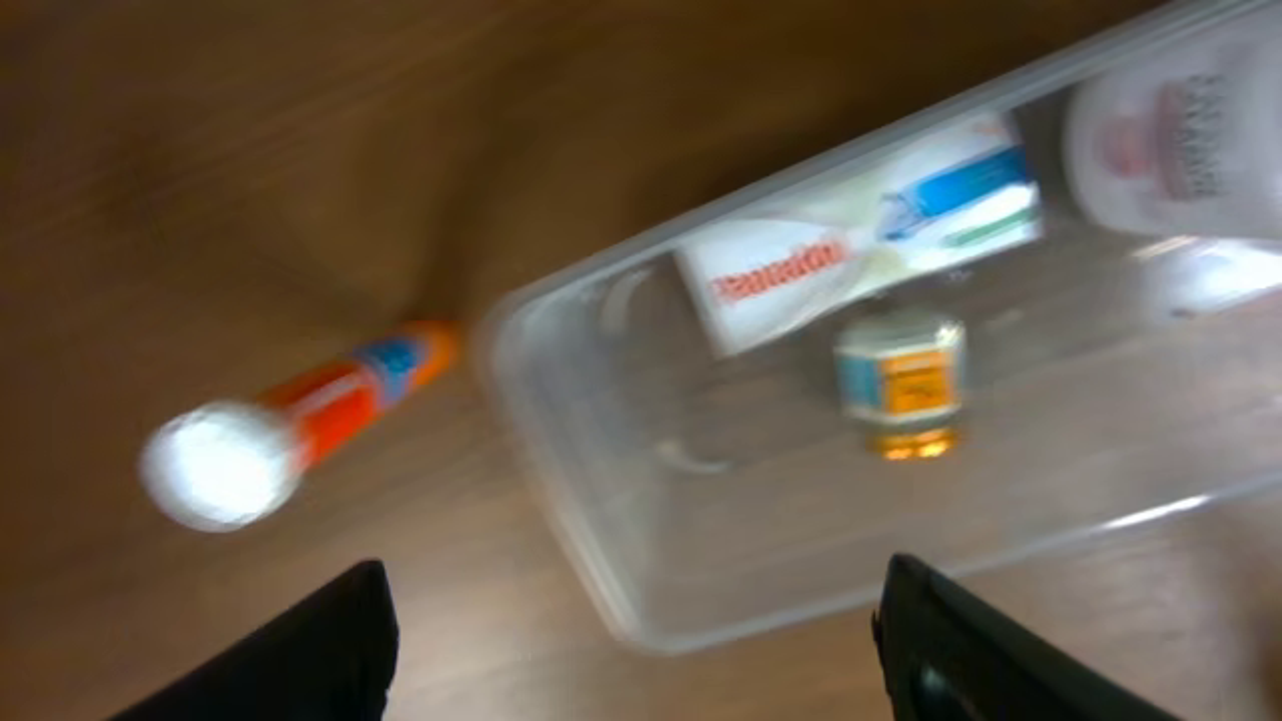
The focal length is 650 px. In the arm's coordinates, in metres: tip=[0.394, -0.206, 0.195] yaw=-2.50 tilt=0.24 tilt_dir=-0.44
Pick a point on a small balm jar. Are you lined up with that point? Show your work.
Small balm jar: pixel (902, 347)
Where the gripper would land: (692, 327)
Error right in the picture ≈ 0.079 m
Error up in the picture ≈ 0.004 m
Picture right, in the arm's axes = (cos(yaw), sin(yaw)) = (cos(-2.50), sin(-2.50)) = (-0.801, -0.598)
Picture up, in the arm's axes = (-sin(yaw), cos(yaw)) = (0.598, -0.801)
Move = error right * picture right + error up * picture up = 0.079 * (-0.801, -0.598) + 0.004 * (0.598, -0.801) = (-0.061, -0.050) m
Goal = tip + move = (0.394, -0.206) + (-0.061, -0.050) = (0.333, -0.256) m
Length of the move = sqrt((-0.061)^2 + (-0.050)^2) = 0.079 m
Lined up (within 0.02 m)? 0.079 >= 0.02, so no
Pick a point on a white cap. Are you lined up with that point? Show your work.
White cap: pixel (221, 453)
Where the gripper would land: (692, 327)
Error right in the picture ≈ -0.123 m
Error up in the picture ≈ -0.013 m
Picture right, in the arm's axes = (cos(yaw), sin(yaw)) = (cos(-2.50), sin(-2.50)) = (-0.801, -0.598)
Picture up, in the arm's axes = (-sin(yaw), cos(yaw)) = (0.598, -0.801)
Move = error right * picture right + error up * picture up = -0.123 * (-0.801, -0.598) + (-0.013) * (0.598, -0.801) = (0.091, 0.084) m
Goal = tip + move = (0.394, -0.206) + (0.091, 0.084) = (0.485, -0.122) m
Length of the move = sqrt(0.091^2 + 0.084^2) = 0.124 m
Lined up (within 0.02 m)? 0.124 >= 0.02, so no
